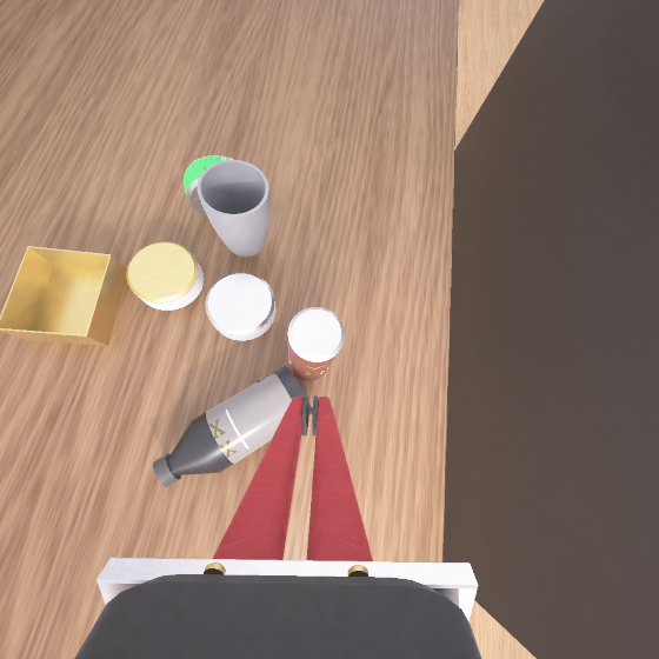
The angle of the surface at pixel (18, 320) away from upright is 0 degrees.
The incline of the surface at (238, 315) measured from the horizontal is 0 degrees.
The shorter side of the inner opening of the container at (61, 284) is 89 millimetres.
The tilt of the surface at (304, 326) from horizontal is 0 degrees.
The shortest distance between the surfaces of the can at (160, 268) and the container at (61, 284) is 15 millimetres.
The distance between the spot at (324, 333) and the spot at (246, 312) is 142 millimetres.
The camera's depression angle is 71 degrees.
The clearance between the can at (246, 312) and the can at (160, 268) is 20 millimetres.
